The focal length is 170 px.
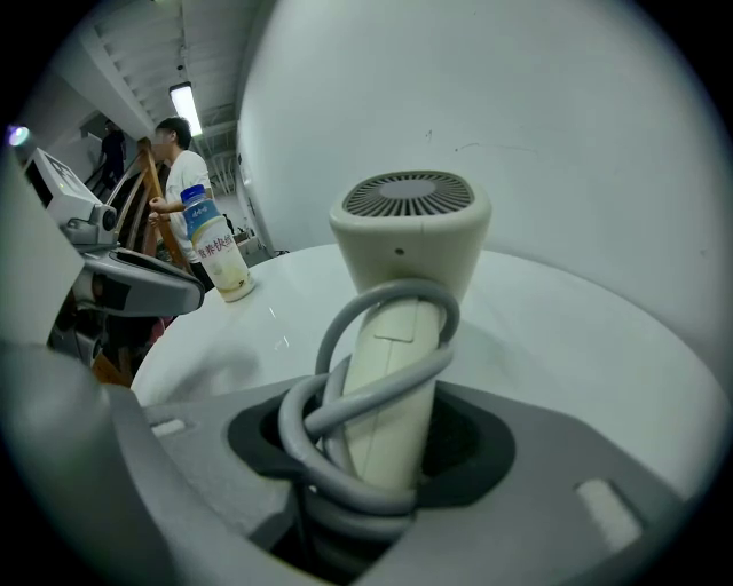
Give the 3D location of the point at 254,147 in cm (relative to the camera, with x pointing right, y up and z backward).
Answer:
(-106.7, 137.8, -116.7)

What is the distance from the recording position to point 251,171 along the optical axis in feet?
5.11

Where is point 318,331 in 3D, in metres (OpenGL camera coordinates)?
(-0.052, -0.041, -0.177)

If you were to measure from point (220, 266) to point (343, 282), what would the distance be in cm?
19.7

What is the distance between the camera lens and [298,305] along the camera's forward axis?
222mm

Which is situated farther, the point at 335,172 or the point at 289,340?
the point at 335,172

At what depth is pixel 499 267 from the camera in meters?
0.23

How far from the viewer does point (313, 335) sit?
172mm

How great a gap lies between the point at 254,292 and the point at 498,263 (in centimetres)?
41.1

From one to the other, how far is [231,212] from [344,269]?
5530 millimetres

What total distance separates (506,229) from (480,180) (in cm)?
9.9

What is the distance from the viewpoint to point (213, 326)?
20.6 centimetres

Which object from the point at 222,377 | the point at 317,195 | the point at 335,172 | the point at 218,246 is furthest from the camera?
the point at 317,195

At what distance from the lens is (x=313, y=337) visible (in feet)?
0.56

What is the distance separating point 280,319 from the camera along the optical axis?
0.20 meters

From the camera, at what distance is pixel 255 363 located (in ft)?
0.49

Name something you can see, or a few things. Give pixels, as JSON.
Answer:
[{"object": "grey cord", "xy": [332, 379]}]

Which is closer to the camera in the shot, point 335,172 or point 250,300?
point 250,300
